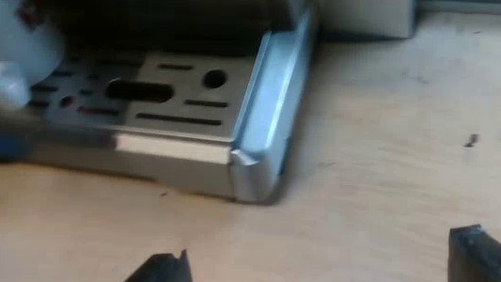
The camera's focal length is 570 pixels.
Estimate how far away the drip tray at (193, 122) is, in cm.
44.0
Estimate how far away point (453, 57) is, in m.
0.474
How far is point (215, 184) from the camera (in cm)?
41.0
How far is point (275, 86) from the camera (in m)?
0.418
